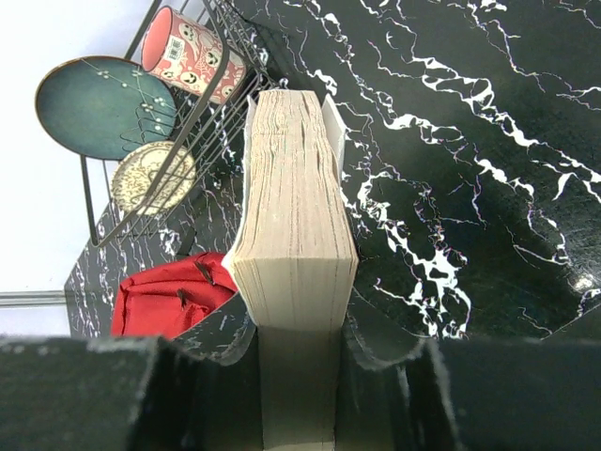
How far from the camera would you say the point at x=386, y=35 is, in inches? 16.0 in
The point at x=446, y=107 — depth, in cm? 35.1 cm
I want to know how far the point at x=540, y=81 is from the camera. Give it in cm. 30.1 cm
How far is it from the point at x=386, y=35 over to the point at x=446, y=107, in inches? 4.8 in
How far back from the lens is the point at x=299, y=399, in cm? 9.9 cm
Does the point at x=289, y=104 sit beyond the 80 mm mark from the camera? yes
